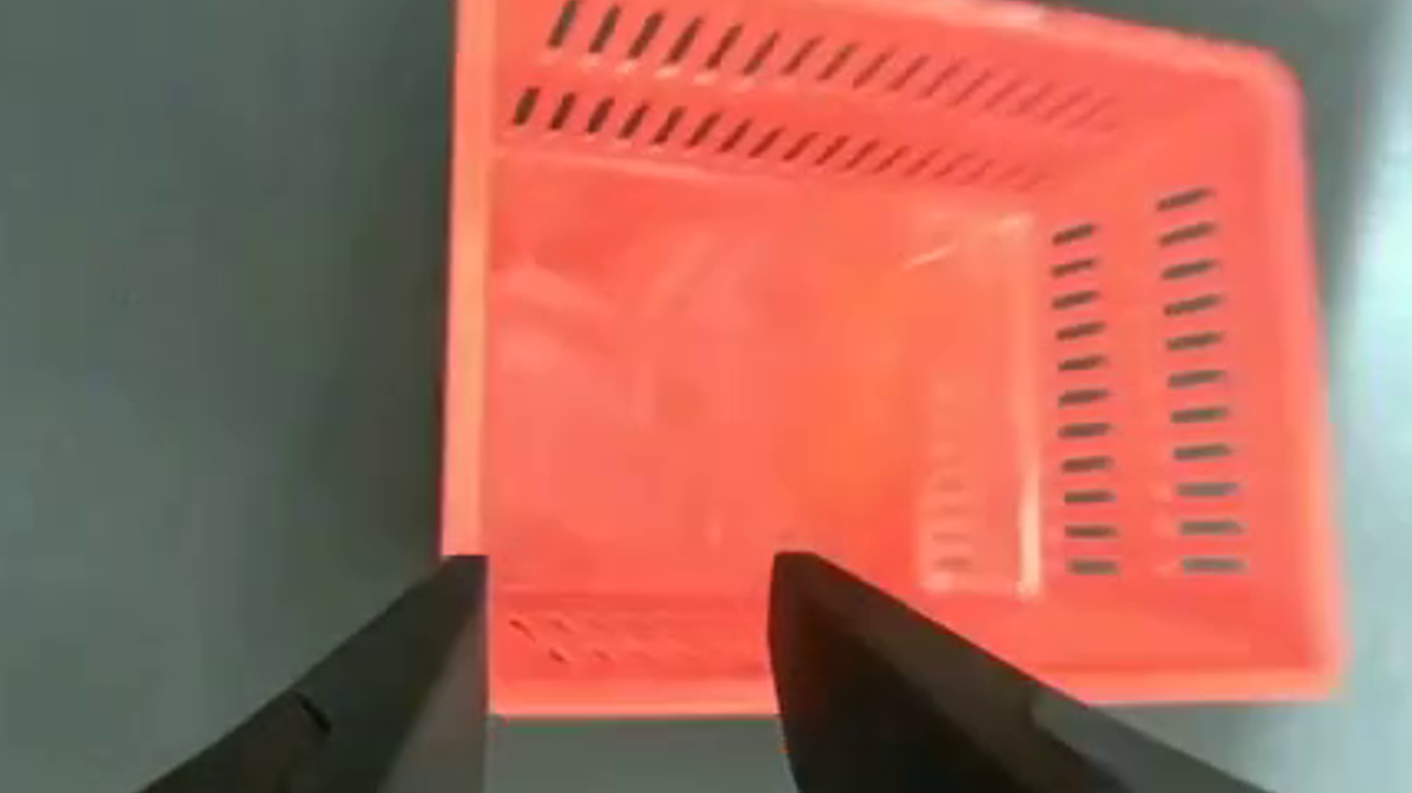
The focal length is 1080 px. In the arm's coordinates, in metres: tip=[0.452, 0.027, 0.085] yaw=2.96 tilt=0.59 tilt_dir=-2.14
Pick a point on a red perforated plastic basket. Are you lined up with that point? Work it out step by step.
Red perforated plastic basket: pixel (887, 315)
Where the gripper would land: (540, 616)
Gap right in the picture ≈ 0.081 m
Gap up in the picture ≈ 0.063 m
Picture right, in the arm's axes = (cos(yaw), sin(yaw)) = (cos(2.96), sin(2.96)) = (-0.984, 0.181)
Picture up, in the arm's axes = (-sin(yaw), cos(yaw)) = (-0.181, -0.984)
Move = gap right × picture right + gap up × picture up = 0.081 × (-0.984, 0.181) + 0.063 × (-0.181, -0.984) = (-0.091, -0.047) m
Goal = tip + move = (0.452, 0.027) + (-0.091, -0.047) = (0.361, -0.020) m
Distance to move = √((-0.091)² + (-0.047)²) = 0.102 m
Lined up (within 0.02 m)? 0.102 ≥ 0.02, so no
